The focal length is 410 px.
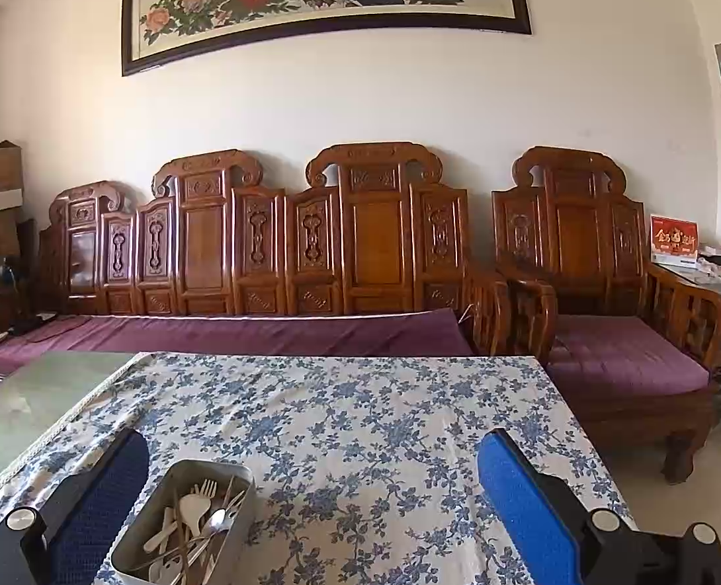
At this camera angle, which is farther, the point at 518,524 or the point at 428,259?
the point at 428,259

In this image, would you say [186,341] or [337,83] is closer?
[186,341]

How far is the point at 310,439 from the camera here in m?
0.627

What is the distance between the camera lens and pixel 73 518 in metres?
0.061

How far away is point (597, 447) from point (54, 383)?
146.0 centimetres

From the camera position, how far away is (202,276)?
63.44 inches

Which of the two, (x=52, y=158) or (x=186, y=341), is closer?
(x=186, y=341)

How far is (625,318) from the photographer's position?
136.6 cm

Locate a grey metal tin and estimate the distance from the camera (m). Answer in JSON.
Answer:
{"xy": [144, 563], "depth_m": 0.344}

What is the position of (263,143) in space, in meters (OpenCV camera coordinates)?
(-0.385, -0.622, 1.570)

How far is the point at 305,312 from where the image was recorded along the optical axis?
5.170 ft

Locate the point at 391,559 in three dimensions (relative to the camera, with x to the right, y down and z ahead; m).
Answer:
(0.044, 0.304, 0.395)

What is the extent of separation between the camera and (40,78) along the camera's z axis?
4.954ft

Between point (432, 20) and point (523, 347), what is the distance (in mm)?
1282

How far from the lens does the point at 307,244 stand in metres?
1.566

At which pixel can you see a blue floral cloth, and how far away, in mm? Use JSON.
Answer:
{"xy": [382, 437], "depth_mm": 632}

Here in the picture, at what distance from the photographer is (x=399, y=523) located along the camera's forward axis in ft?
1.481

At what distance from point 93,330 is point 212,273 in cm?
57.5

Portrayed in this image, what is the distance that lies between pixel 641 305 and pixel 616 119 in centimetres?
78.3
